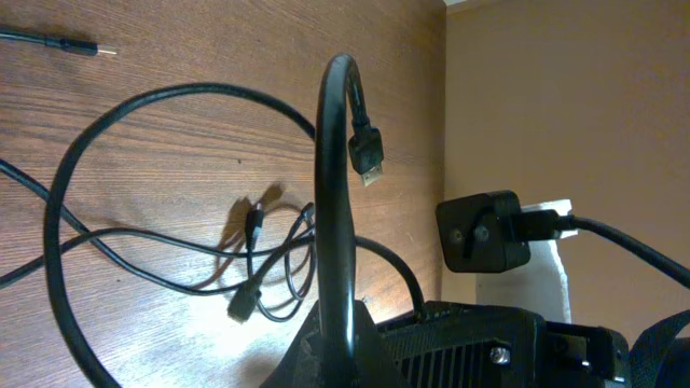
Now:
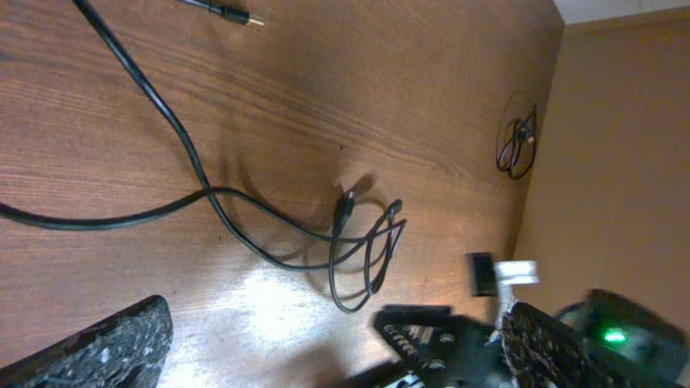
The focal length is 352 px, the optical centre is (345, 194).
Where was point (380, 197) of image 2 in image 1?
[293, 201]
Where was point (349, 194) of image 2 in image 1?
[257, 206]
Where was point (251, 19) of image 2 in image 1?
[100, 50]
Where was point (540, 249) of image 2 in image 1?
hidden
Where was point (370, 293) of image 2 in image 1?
[300, 298]
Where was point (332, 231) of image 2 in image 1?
[246, 246]
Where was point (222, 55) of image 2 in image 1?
[76, 91]
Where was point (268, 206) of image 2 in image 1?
[169, 236]
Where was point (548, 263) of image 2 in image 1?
hidden
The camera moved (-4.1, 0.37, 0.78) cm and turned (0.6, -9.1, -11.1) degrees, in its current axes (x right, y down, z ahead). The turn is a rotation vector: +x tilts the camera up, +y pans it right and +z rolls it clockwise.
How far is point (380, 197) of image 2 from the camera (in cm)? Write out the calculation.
Match in image 1: (293, 201)
Lens distortion: small
With the camera's turn undone = (293, 201) rotated by (-0.6, 9.1, 11.1) degrees = (348, 200)
Parallax in x = 348 - 380 = -32 px
Pixels from centre = 348 - 345 = 3 px
Depth = (focal length * move right - pixels from centre * move ahead) / parallax = (352 * (-4.1) - 3 * 0.78) / (-32) = (-1443.2 - 2.34) / (-32) = -1445.54 / (-32) = 45.2 cm
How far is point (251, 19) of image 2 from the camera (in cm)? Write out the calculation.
Match in image 1: (100, 50)
Lens distortion: small
With the camera's turn undone = (100, 50) rotated by (-0.6, 9.1, 11.1) degrees = (204, 31)
Parallax in x = 204 - 251 = -47 px
Pixels from centre = 204 - 345 = -141 px
Depth = (focal length * move right - pixels from centre * move ahead) / parallax = (352 * (-4.1) - (-141) * 0.78) / (-47) = (-1443.2 - (-109.98)) / (-47) = -1333.22 / (-47) = 28.4 cm
